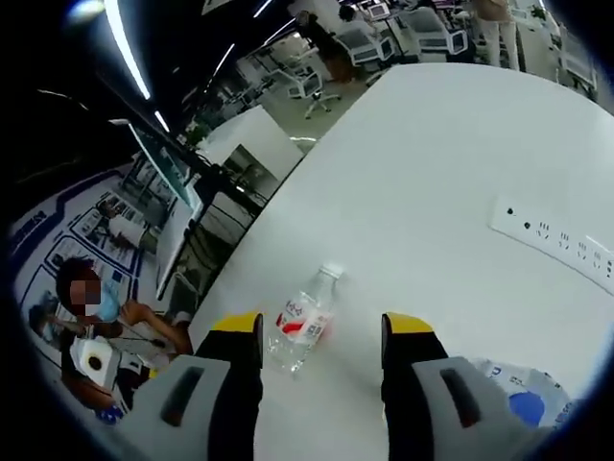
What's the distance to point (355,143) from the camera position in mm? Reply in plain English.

Its depth is about 435 mm.

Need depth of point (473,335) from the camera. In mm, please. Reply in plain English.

Approximately 147 mm.

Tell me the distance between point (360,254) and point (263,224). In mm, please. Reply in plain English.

About 265 mm.

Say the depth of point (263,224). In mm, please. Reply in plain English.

Looks like 469 mm.

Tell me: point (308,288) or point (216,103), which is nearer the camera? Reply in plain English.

Going with point (308,288).

